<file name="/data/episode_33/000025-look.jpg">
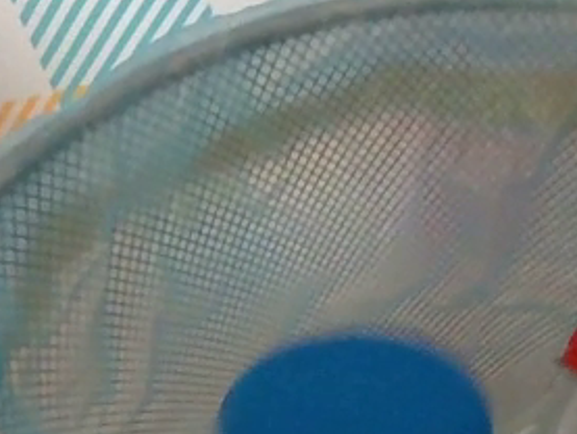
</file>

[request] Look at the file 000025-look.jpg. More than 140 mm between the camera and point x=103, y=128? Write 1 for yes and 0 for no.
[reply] 1
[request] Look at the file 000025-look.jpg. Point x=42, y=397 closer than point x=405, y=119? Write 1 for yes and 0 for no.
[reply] 1
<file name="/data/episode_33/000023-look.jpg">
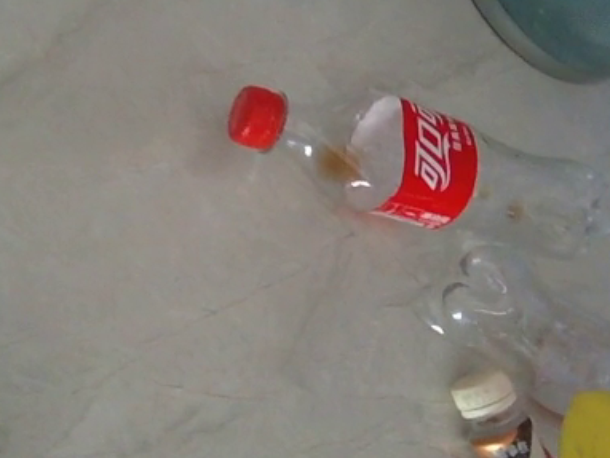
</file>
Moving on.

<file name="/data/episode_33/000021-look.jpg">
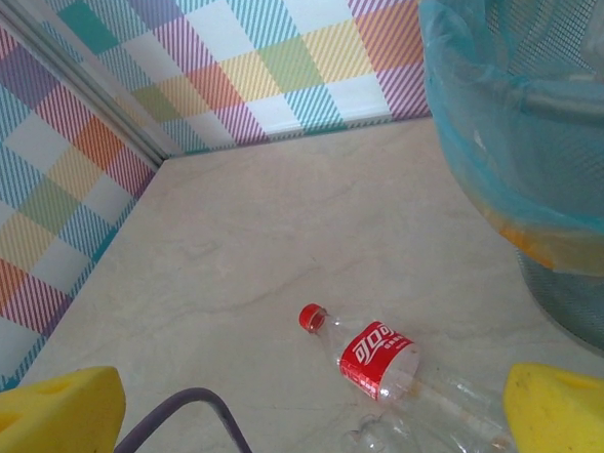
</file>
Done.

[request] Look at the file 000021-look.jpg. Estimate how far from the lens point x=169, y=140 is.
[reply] The camera sees point x=169, y=140 at a depth of 944 mm.
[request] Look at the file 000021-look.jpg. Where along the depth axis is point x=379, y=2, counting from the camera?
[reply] The estimated depth of point x=379, y=2 from the camera is 522 mm.
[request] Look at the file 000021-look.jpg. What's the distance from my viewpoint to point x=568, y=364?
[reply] The range from the camera to point x=568, y=364 is 337 mm.
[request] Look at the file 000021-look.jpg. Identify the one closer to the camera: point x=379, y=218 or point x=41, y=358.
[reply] Between point x=379, y=218 and point x=41, y=358, the lens is nearest to point x=379, y=218.
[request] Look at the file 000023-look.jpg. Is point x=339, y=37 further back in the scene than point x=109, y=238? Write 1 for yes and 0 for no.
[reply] 1
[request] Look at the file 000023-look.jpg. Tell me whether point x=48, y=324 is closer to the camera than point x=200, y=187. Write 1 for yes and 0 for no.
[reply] 1
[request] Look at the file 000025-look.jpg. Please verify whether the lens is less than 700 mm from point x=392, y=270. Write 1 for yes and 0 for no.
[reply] 1
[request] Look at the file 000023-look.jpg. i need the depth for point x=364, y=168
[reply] Point x=364, y=168 sits 338 mm from the camera.
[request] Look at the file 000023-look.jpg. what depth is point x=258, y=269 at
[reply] Looking through the camera, point x=258, y=269 is about 333 mm away.
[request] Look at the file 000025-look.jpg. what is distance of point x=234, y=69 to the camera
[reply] Point x=234, y=69 is at a depth of 229 mm.
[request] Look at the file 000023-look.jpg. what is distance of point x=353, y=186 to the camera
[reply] The depth of point x=353, y=186 is 343 mm.
